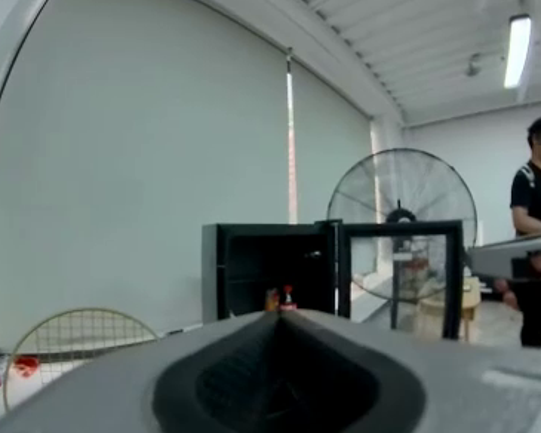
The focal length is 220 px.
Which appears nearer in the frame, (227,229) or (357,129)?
(227,229)

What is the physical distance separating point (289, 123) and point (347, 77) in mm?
1020

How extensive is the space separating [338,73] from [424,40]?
0.915 m

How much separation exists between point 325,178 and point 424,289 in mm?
1383

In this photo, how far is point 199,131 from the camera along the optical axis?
1091mm

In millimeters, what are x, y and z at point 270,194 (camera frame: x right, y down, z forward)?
(0, -138, 1424)

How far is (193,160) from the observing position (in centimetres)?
107.7

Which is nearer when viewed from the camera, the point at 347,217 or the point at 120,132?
the point at 120,132

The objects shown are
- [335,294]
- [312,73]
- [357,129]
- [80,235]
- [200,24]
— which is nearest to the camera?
[335,294]

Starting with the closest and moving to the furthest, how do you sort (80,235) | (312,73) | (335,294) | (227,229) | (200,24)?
(227,229) < (335,294) < (80,235) < (200,24) < (312,73)

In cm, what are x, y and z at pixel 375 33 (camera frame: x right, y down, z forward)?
(96.8, -165.2, 153.8)

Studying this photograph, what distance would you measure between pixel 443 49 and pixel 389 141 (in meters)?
1.220

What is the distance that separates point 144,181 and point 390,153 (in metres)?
1.176

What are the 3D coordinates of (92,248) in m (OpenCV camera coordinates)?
(-0.733, 0.142, 0.774)

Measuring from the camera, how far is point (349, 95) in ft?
7.036

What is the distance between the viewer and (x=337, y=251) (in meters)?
0.643

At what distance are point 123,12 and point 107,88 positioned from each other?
0.475 metres

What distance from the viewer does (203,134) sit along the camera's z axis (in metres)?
1.111

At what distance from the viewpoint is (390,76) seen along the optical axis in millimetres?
2102

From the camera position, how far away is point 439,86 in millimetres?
2077

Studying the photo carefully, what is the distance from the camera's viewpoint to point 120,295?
0.844 meters

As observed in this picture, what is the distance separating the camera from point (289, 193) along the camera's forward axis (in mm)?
1546

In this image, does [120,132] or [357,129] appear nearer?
[120,132]
